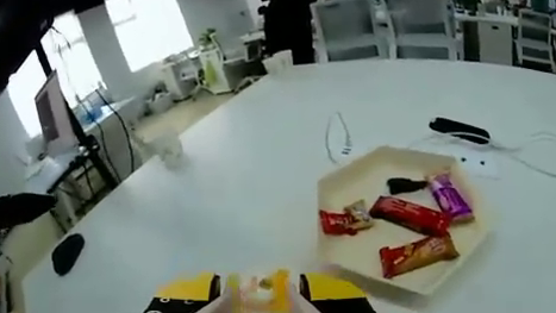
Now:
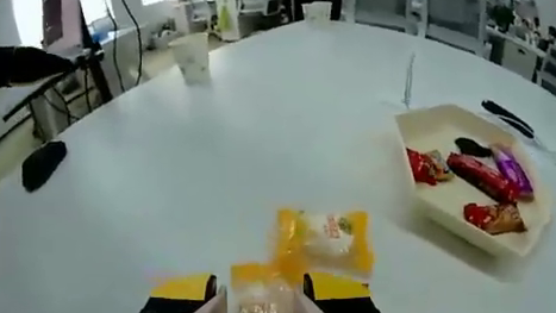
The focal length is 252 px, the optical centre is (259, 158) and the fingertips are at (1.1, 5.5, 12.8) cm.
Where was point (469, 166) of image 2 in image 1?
[391, 209]
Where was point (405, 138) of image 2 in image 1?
[322, 201]
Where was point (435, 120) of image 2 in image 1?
[365, 167]
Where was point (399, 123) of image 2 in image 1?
[319, 187]
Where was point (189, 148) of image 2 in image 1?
[170, 232]
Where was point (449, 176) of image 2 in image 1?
[370, 223]
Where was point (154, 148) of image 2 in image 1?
[146, 235]
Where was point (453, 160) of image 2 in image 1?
[376, 206]
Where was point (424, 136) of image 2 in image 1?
[353, 187]
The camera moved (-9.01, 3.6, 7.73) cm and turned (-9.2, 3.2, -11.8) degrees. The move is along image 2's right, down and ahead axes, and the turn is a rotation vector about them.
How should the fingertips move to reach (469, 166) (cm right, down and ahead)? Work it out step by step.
Match in image 1: (391, 209)
Lens distortion: too large to triangulate
Depth by eye: about 18.8 cm
Right of the camera: about 21.1 cm
Down from the camera: about 0.8 cm
Offset = (right, down, depth) - fingertips = (21.1, 0.8, 18.8) - (1.1, 5.5, 12.8) = (20.0, -4.7, 6.0) cm
If I closed now, would that point be between the fingertips? no
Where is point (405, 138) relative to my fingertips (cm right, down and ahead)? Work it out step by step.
Match in image 1: (322, 201)
Lens distortion: too large to triangulate
Depth by eye: about 23.8 cm
Right of the camera: about 15.6 cm
Down from the camera: about -2.1 cm
Offset = (right, down, depth) - fingertips = (15.6, -2.1, 23.8) - (1.1, 5.5, 12.8) = (14.5, -7.6, 11.0) cm
If I closed now, would that point be between the fingertips? no
